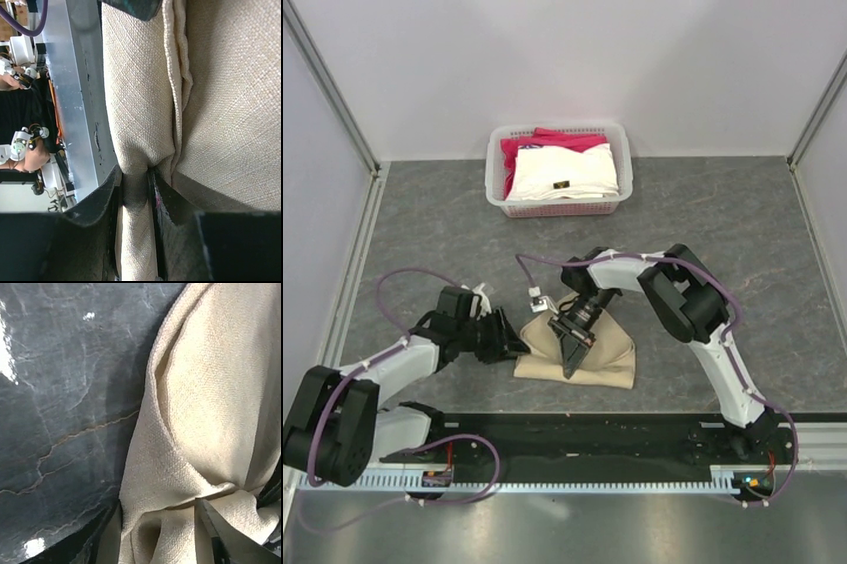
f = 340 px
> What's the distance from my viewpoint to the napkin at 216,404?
16.6 centimetres from the camera.
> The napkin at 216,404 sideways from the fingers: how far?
My estimate is 2.9 centimetres right.
